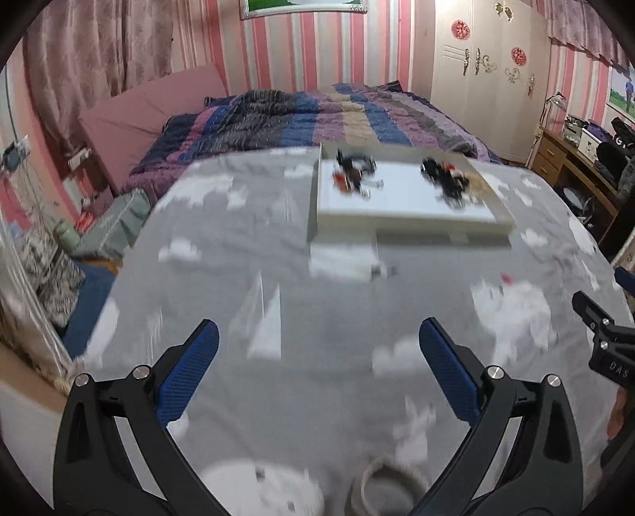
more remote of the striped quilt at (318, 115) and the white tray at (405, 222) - The striped quilt
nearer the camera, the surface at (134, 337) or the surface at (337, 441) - The surface at (337, 441)
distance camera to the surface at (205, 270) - 12 inches
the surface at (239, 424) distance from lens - 7 inches
